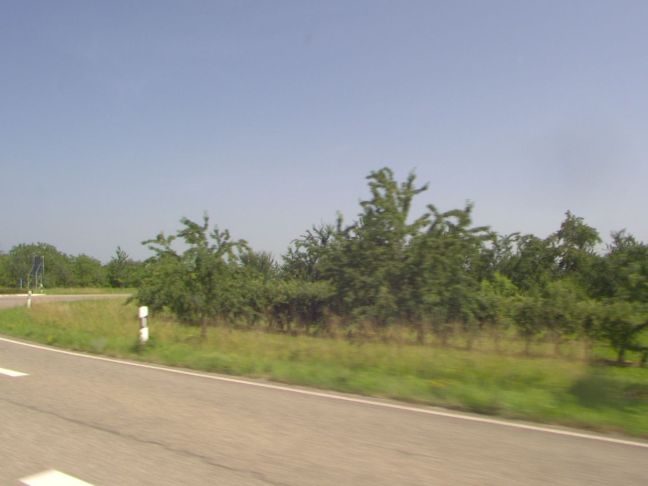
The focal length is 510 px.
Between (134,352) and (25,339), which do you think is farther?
(25,339)

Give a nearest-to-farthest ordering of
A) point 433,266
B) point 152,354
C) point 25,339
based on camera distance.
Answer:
point 152,354, point 25,339, point 433,266

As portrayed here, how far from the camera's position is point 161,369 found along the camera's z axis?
9210mm

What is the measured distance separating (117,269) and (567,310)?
2410 inches

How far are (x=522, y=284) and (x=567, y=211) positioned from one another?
42.8 ft

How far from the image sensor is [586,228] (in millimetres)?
37953

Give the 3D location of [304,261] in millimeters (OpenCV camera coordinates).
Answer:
(-1588, 1485, 42711)

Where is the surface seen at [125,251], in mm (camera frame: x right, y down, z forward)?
(-26405, 1138, 69151)

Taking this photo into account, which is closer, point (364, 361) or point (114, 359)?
point (364, 361)

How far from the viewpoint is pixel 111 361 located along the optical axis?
10.1 m

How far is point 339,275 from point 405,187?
4099mm

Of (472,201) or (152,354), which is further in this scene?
(472,201)

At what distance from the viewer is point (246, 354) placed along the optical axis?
10920mm

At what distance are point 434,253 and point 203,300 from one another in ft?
28.8

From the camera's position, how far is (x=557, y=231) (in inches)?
1660

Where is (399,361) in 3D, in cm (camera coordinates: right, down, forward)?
(133, 200, 876)

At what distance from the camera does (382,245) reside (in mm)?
19273

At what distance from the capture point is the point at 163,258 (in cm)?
2357

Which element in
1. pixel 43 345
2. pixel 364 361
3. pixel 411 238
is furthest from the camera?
pixel 411 238

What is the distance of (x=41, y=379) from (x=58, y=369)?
1132 millimetres

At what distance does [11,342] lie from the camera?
42.9 feet

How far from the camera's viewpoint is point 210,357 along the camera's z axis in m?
9.59

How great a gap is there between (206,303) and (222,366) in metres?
10.7
